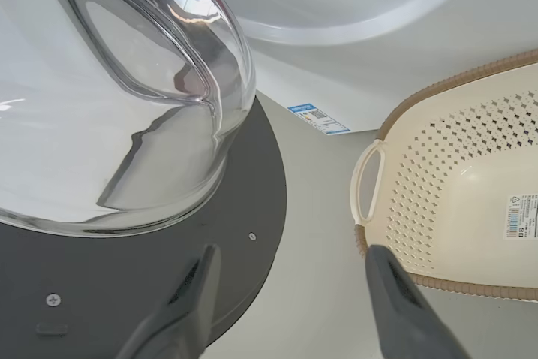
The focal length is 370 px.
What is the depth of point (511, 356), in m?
0.394
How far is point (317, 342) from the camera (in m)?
0.598
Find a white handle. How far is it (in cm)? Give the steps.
Pixel: (375, 146)
Endpoints: (356, 223), (375, 139)
Size in pixels = √((375 − 356)² + (223 − 139)²) = 86 px
Actual size ≈ 11.1 cm
Depth = focal length × actual size ÷ size in pixels = 370 × 11.1 ÷ 86 = 47.8 cm
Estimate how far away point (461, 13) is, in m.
0.336
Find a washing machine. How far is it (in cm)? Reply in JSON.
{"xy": [379, 7], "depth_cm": 38.7}
